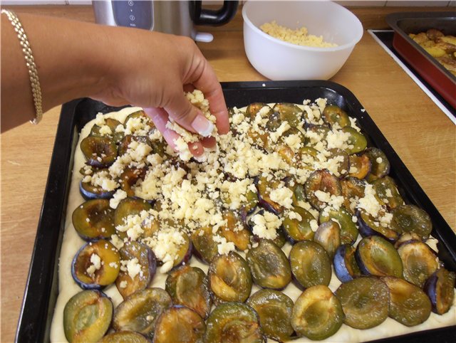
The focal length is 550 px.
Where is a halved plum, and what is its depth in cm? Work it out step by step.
Pixel: (141, 311)
Edges: (114, 329), (168, 294)
Size in pixels = √((168 − 114)² + (329 − 294)²) = 64 px
Physical size ≈ 4.6 cm
Depth = focal length × physical size ÷ size in pixels = 550 × 4.6 ÷ 64 = 39.5 cm
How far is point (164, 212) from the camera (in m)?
0.443
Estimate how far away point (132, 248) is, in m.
0.420
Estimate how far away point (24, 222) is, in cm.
43.9
